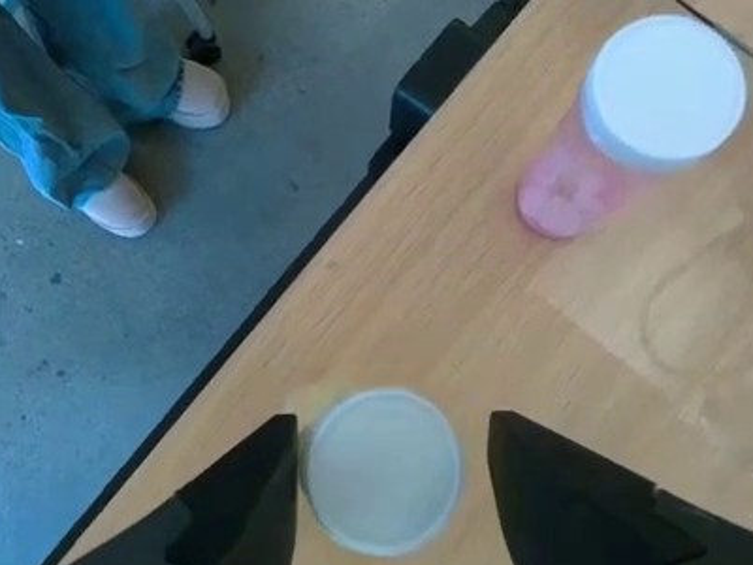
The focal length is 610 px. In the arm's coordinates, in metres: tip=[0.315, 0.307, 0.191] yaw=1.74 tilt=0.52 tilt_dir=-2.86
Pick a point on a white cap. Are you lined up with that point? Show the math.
White cap: at (627, 121)
Spot straight below the gripper: (394, 432)
Gap right in the picture ≈ 0.037 m
Gap up in the picture ≈ 0.051 m
Picture right, in the arm's axes = (cos(yaw), sin(yaw)) = (cos(1.74), sin(1.74)) = (-0.168, 0.986)
Picture up, in the arm's axes = (-sin(yaw), cos(yaw)) = (-0.986, -0.168)
Move = gap right × picture right + gap up × picture up = 0.037 × (-0.168, 0.986) + 0.051 × (-0.986, -0.168) = (-0.057, 0.028) m
Goal = tip + move = (0.315, 0.307) + (-0.057, 0.028) = (0.258, 0.335) m
Distance to move = √((-0.057)² + 0.028²) = 0.064 m
Lined up (within 0.02 m)? 0.064 ≥ 0.02, so no
